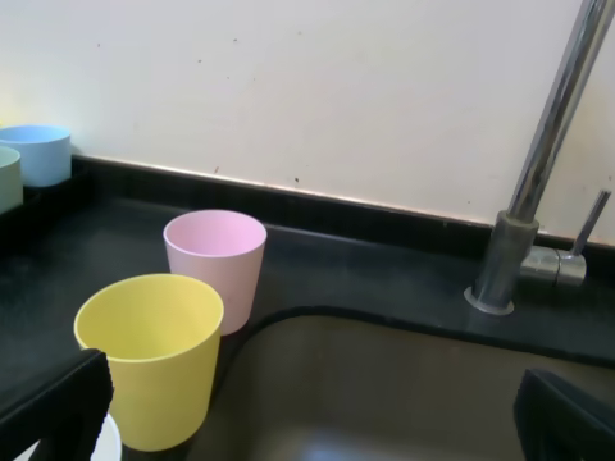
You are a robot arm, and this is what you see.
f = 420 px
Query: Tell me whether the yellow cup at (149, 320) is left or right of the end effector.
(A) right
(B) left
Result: (B)
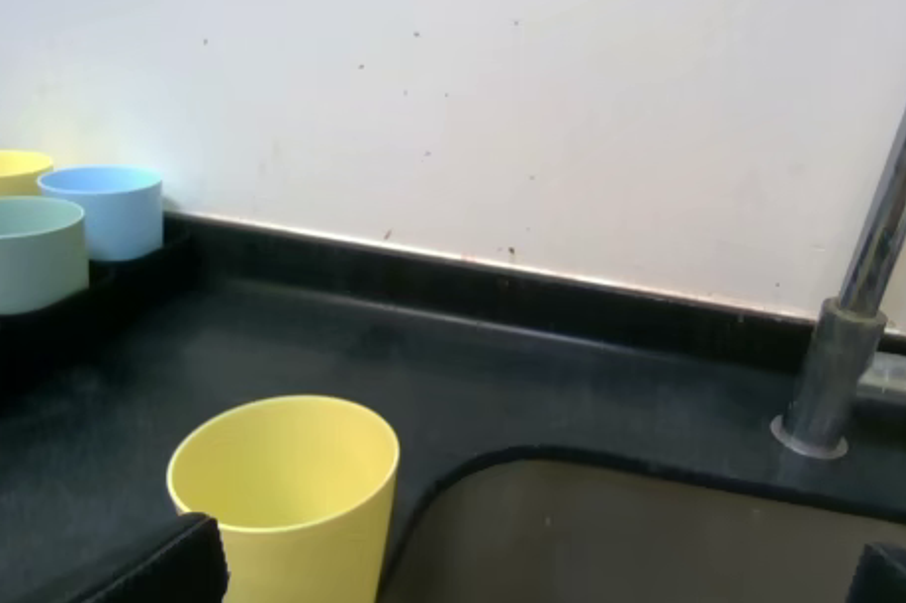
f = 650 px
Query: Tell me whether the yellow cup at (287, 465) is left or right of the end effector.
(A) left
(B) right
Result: (A)
